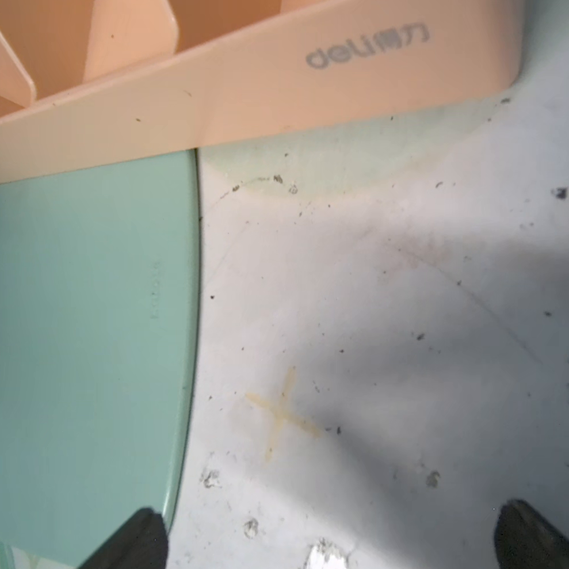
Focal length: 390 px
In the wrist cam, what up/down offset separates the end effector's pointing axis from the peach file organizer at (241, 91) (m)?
up 0.086 metres
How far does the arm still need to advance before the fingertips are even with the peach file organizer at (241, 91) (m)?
0.065 metres
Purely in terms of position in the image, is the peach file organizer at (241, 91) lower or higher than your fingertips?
higher
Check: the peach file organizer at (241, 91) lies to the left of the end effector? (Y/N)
Y
